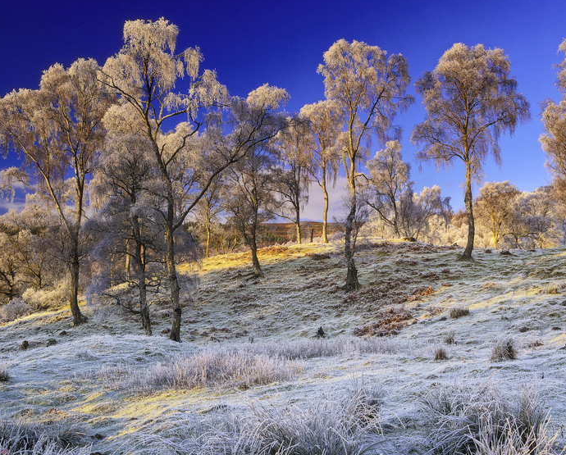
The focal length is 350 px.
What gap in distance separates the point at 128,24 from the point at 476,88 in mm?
18324

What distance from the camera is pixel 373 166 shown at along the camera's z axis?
1501 inches

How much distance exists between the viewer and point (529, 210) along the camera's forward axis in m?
42.8

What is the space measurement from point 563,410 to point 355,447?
181 cm

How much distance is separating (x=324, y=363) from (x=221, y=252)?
45273 millimetres

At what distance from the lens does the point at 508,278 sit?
16.5m

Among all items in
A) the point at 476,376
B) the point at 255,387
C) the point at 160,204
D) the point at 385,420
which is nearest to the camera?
the point at 385,420

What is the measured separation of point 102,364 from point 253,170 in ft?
58.0

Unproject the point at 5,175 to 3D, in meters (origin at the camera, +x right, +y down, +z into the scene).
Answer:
(-15.15, -2.81, 18.60)

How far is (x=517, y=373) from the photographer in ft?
13.0

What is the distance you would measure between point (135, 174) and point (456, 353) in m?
13.7

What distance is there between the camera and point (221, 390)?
444 cm

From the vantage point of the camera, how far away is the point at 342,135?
21.8 metres

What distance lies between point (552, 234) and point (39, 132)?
49938mm

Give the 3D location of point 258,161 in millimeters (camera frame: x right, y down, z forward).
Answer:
(-1616, -4280, 23127)

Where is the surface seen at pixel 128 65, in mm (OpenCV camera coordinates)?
(-5581, -5836, 12621)

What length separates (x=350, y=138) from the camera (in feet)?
64.9

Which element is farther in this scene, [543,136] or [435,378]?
[543,136]

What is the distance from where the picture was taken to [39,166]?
18.4 meters

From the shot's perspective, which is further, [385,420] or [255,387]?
[255,387]

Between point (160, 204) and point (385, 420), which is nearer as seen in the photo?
point (385, 420)

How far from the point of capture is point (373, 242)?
2871 cm

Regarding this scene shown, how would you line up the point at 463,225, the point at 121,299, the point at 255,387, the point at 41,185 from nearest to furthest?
the point at 255,387 → the point at 121,299 → the point at 41,185 → the point at 463,225
